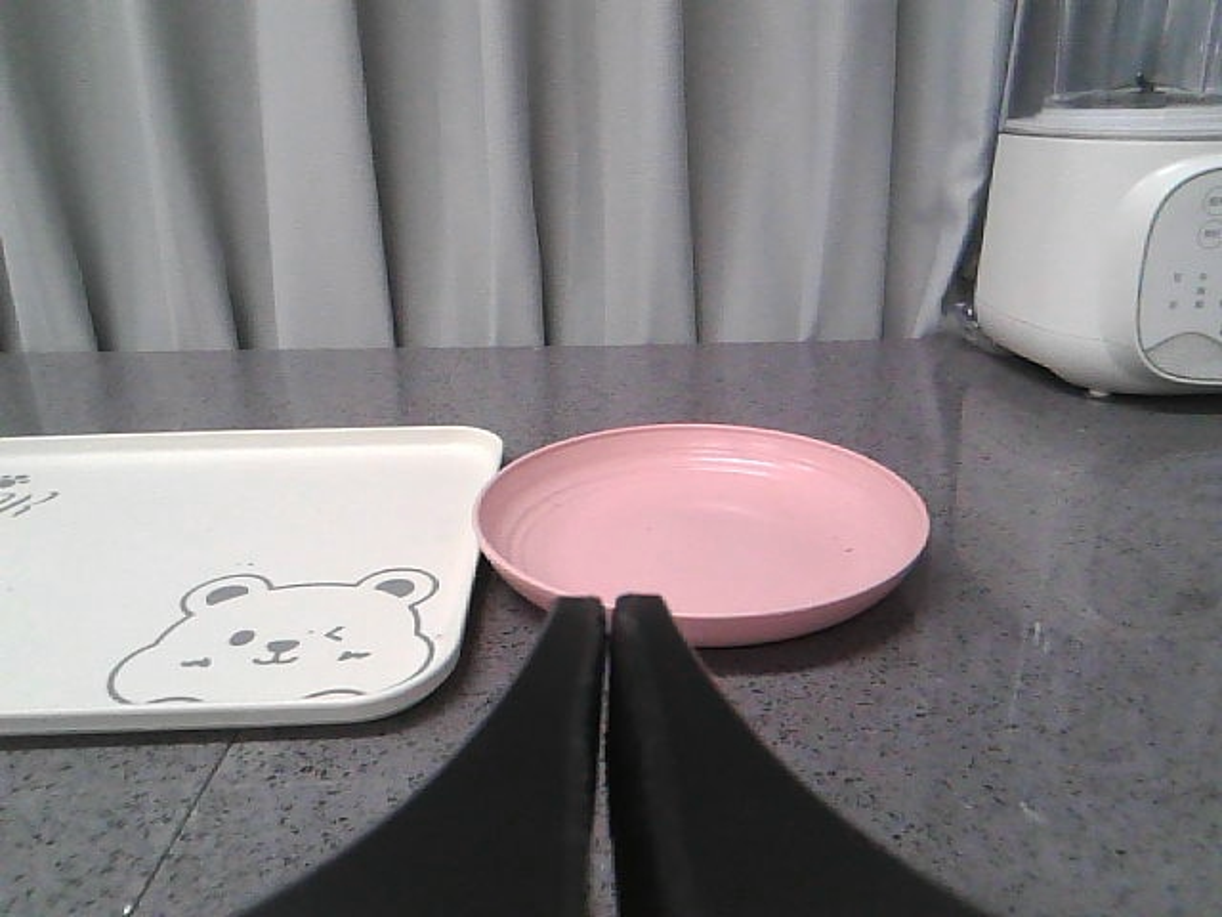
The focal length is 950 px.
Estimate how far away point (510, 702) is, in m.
0.089
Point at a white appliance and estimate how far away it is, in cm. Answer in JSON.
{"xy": [1100, 256], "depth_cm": 58.8}
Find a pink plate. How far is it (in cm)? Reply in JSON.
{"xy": [766, 533], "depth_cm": 44.0}
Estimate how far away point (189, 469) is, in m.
0.535
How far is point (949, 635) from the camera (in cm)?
36.9
